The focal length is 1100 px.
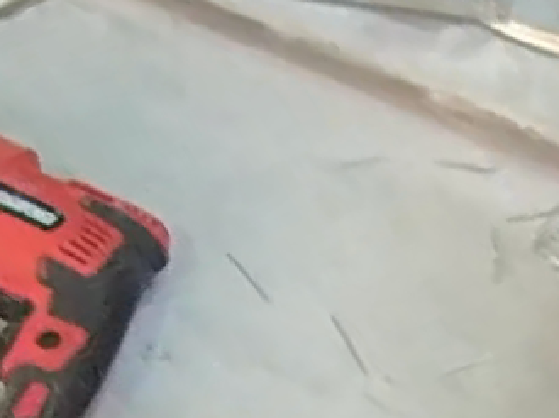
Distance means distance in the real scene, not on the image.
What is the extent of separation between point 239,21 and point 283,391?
28.7 centimetres

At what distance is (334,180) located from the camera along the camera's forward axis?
713 mm

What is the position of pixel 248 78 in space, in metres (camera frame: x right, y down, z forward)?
(-0.022, -0.088, 0.753)

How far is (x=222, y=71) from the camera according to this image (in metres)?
0.76

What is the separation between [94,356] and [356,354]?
0.16 meters

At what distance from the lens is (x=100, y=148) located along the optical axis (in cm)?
70.2

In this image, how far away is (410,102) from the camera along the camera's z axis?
743mm

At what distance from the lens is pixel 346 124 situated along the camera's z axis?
73.6 centimetres

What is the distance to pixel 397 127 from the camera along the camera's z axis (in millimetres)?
735

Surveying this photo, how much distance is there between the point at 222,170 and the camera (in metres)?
0.70

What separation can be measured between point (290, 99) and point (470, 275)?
17.3 centimetres

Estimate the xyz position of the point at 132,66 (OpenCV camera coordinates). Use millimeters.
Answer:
(-100, -97, 752)

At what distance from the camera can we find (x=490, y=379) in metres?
0.63

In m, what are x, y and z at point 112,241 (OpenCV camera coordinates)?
(-0.090, 0.017, 0.590)

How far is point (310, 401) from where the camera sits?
601 millimetres
